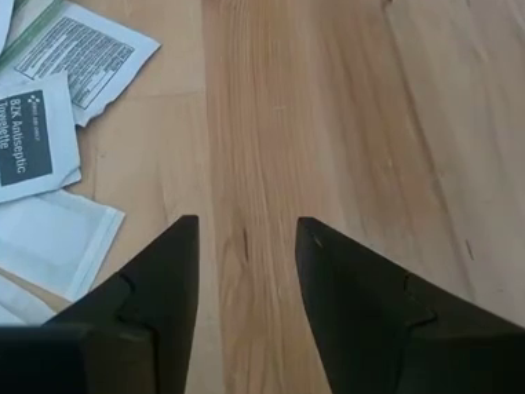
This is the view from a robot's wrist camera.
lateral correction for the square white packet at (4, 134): left
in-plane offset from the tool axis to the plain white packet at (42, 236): 0.070 meters to the left / 0.026 meters down
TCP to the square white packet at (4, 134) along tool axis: 0.071 meters
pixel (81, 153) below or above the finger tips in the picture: above
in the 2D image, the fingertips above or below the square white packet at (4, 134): below
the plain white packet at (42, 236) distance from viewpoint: 0.157 meters
